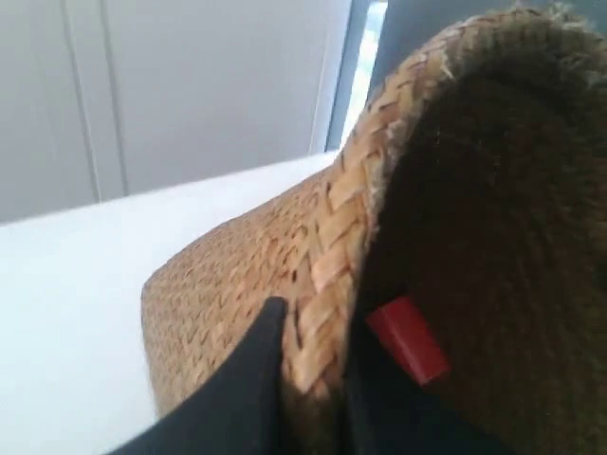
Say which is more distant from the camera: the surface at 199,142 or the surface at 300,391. the surface at 199,142
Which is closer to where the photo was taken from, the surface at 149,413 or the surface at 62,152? the surface at 149,413
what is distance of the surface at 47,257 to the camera 0.575 metres
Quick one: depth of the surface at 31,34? 0.521 metres
